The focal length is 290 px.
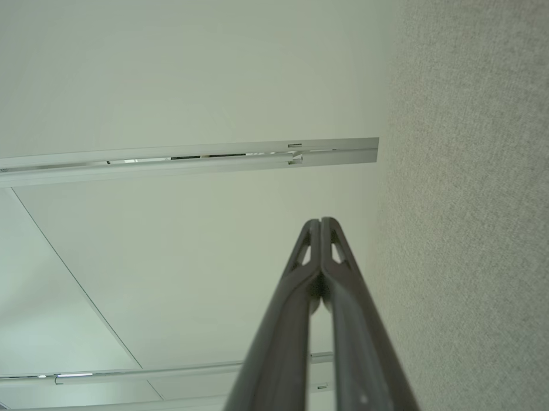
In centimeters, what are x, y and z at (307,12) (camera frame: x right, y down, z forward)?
(6.7, -38.8, 56.7)

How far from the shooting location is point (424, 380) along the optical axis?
26.9 centimetres

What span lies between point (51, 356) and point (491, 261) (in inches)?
63.29

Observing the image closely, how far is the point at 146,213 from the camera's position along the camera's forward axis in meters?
0.846

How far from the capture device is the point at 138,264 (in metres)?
0.954

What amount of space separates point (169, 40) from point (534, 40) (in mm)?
648

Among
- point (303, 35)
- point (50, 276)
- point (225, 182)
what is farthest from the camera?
point (50, 276)

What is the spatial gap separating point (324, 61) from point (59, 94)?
23.02 inches

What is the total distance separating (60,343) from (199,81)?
117.1cm

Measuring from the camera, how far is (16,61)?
2.103 feet

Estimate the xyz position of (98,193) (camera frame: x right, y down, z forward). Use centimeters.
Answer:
(-45.5, -3.1, 81.0)

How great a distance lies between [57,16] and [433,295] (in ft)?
2.637

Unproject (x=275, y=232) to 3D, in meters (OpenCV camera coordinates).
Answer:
(0.005, 0.083, 0.893)

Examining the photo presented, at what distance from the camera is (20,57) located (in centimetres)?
63.7

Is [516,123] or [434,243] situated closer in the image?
[516,123]

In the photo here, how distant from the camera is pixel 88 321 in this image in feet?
3.642

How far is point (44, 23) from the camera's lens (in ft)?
1.969

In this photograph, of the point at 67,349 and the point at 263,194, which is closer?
the point at 263,194

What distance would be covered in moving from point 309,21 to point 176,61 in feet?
0.951

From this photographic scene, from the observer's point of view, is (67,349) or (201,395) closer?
(67,349)

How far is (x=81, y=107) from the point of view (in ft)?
2.278

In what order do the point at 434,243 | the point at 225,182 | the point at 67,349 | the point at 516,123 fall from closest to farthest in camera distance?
the point at 516,123
the point at 434,243
the point at 225,182
the point at 67,349

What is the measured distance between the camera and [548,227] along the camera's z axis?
12.3 cm
